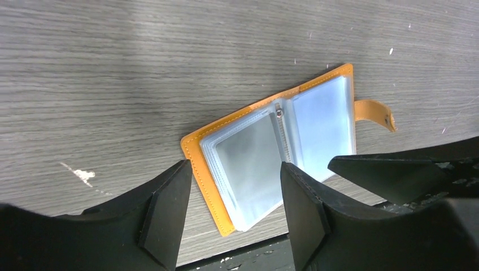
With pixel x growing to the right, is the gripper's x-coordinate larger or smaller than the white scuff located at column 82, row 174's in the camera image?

larger

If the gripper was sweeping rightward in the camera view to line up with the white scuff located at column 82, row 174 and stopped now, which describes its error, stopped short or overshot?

overshot

